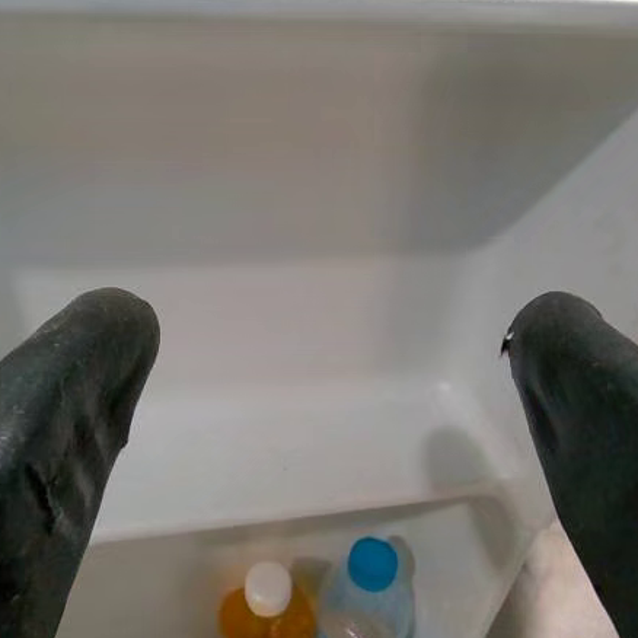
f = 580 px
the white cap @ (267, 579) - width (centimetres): 3
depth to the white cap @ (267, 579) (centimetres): 36
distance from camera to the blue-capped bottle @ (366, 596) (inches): 14
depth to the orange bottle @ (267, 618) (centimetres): 37
